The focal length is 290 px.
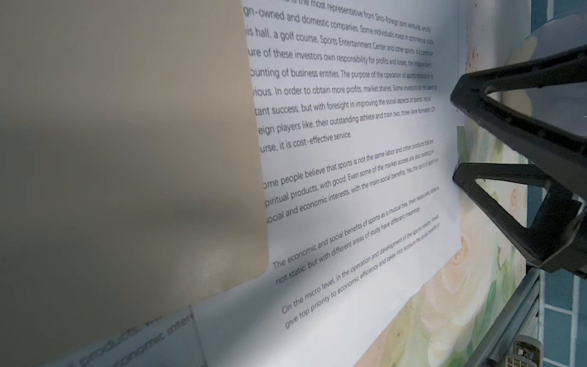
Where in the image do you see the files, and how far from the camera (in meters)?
(351,153), 0.141 meters

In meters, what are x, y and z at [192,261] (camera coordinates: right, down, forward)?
(-0.032, 0.024, 0.097)

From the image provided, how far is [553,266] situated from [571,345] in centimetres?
40.9

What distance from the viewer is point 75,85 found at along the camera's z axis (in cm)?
8.1

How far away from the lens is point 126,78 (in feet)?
0.287

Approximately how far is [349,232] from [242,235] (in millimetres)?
58

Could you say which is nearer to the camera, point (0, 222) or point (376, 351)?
point (0, 222)

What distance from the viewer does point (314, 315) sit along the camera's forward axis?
0.129 m

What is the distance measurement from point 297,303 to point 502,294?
0.308 meters

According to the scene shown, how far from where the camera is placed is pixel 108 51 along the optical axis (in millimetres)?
85

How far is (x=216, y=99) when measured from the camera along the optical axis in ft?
0.333

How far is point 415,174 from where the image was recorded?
177mm

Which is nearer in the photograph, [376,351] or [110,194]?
[110,194]

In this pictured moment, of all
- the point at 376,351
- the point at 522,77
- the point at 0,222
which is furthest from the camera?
the point at 376,351

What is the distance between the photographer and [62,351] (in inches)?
3.06

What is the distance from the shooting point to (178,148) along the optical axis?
0.311ft

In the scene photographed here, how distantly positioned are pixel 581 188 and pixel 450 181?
0.113m

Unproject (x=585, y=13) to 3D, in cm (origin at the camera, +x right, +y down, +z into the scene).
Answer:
(24.7, -13.4, 22.9)
